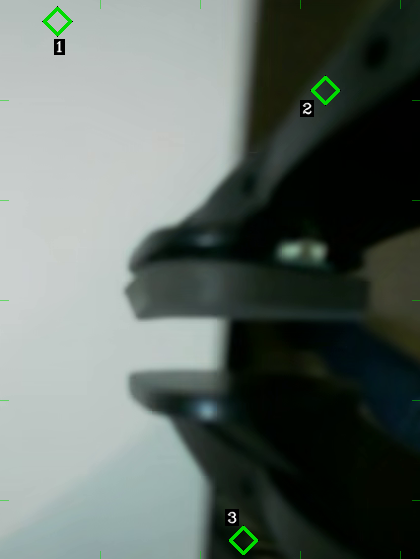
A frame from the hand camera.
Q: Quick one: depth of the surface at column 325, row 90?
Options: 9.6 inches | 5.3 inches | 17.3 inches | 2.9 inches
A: 2.9 inches
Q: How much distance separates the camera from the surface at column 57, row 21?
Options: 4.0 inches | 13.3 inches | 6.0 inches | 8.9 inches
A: 6.0 inches
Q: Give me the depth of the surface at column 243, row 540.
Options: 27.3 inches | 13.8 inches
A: 27.3 inches
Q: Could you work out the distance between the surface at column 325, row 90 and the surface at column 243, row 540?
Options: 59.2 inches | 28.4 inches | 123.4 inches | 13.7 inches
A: 28.4 inches
